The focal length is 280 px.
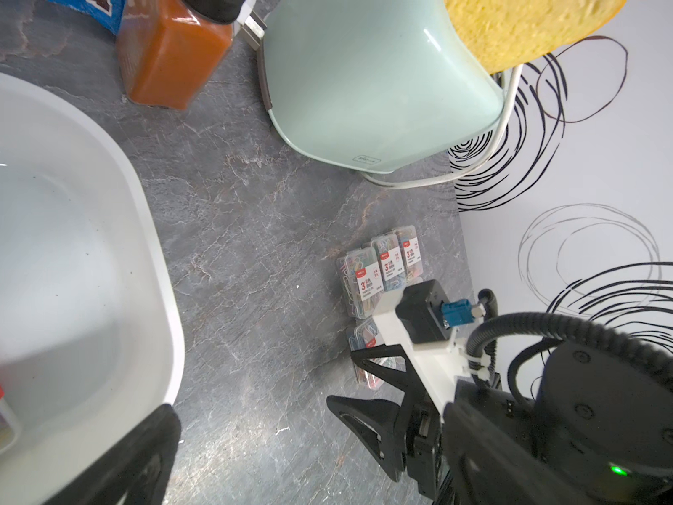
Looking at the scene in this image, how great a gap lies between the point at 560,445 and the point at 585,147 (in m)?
0.579

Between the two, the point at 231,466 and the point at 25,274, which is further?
the point at 231,466

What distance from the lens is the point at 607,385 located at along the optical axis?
0.484 feet

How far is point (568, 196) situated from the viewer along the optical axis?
1.882ft

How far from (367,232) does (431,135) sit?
0.134 meters

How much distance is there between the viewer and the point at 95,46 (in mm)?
175

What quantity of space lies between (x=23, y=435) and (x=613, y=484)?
0.946ft

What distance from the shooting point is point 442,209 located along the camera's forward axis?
571mm

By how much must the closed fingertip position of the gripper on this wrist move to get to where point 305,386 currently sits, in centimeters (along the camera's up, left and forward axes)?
(-7.3, 2.3, 18.2)

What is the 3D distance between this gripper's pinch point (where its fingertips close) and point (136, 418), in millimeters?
108

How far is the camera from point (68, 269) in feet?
0.494

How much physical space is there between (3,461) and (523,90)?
0.804 m

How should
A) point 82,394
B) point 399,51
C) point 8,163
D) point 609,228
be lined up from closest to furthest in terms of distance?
1. point 8,163
2. point 82,394
3. point 399,51
4. point 609,228

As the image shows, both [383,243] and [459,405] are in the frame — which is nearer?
[459,405]

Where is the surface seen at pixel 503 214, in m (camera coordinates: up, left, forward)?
(0.076, -0.353, 0.641)

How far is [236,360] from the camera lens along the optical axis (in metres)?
0.226

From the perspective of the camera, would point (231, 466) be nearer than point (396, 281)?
Yes

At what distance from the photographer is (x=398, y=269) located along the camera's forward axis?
1.246ft

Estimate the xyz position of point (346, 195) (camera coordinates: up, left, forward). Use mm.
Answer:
(66, -11, 358)

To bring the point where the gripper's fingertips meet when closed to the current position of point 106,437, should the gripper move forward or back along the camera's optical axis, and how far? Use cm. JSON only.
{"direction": "forward", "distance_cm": 4.8}

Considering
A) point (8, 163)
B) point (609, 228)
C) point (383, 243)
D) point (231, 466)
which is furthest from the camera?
point (609, 228)

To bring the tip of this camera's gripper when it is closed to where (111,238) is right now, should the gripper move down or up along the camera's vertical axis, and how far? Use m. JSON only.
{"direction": "up", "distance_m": 0.059}

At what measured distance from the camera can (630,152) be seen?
1.698 ft

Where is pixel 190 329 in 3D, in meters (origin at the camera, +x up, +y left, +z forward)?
(-0.054, 0.110, 0.201)

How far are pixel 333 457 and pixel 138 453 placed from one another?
27.5 cm

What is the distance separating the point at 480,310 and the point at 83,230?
0.824ft

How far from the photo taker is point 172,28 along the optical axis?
0.138 m
